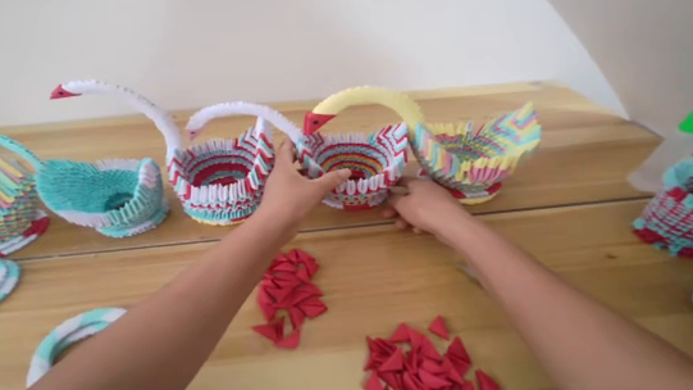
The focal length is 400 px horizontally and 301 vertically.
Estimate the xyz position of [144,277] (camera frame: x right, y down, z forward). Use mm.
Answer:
(-222, 120, 429)

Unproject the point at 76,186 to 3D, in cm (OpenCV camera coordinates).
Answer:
(-31.5, -1.3, 43.0)

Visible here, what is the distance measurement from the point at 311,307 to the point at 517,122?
34.9cm

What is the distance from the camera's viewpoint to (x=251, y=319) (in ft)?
1.26

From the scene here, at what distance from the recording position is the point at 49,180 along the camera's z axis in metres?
0.40

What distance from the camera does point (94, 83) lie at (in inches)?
12.23

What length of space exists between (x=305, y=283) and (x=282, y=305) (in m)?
0.04

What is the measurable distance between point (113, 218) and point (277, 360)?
0.812 ft

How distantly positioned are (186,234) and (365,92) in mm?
297

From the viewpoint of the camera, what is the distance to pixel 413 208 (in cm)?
41.8

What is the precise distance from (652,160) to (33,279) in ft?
2.42

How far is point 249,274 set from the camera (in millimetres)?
310

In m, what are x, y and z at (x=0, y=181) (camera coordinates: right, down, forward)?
(-0.365, -0.018, 0.377)

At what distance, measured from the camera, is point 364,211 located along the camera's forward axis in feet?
1.67

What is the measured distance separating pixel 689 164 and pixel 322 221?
37.3 cm

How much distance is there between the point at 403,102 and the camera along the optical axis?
0.42 metres

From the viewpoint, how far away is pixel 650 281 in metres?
0.46

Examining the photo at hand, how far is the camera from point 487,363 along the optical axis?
36.8cm
